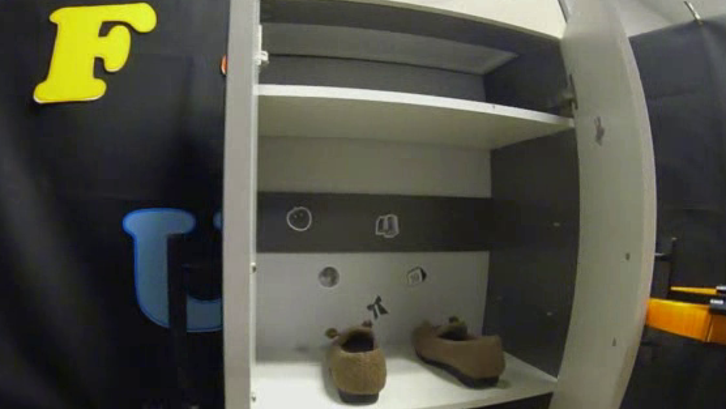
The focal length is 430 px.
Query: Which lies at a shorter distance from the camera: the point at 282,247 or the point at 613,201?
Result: the point at 613,201
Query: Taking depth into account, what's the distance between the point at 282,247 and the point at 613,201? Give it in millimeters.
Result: 555 millimetres
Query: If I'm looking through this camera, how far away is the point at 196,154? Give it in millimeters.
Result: 921 millimetres
